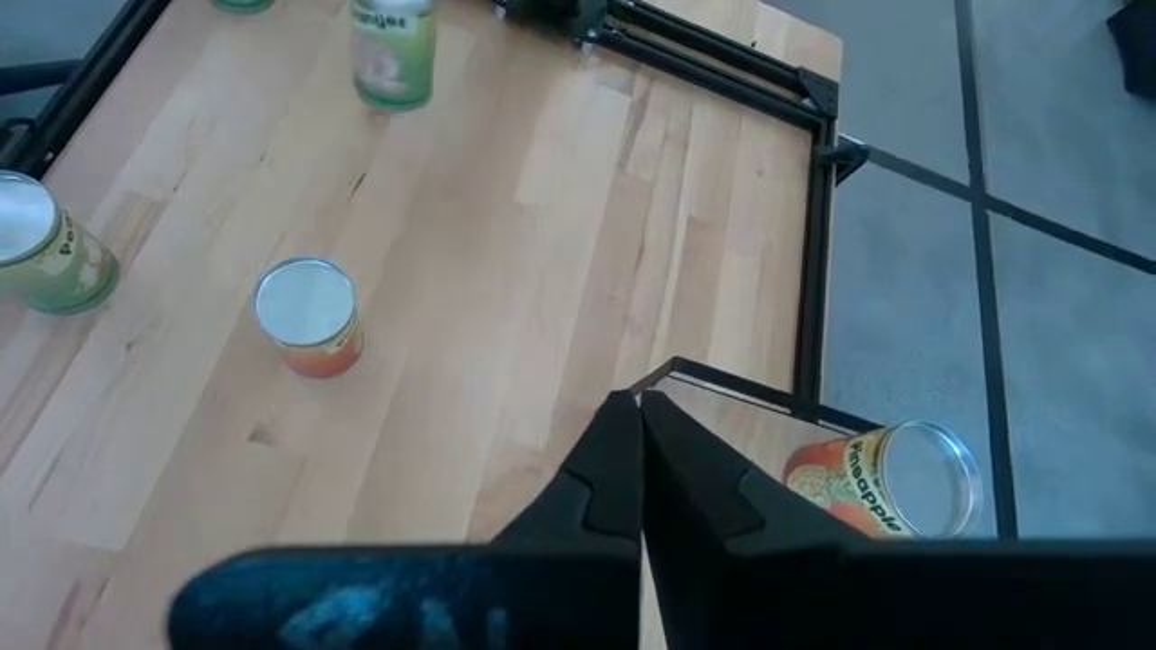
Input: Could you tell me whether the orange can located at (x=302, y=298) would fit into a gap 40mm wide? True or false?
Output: false
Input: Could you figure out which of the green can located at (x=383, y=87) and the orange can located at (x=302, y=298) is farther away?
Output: green can
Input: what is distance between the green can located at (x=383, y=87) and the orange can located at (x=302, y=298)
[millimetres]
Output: 201
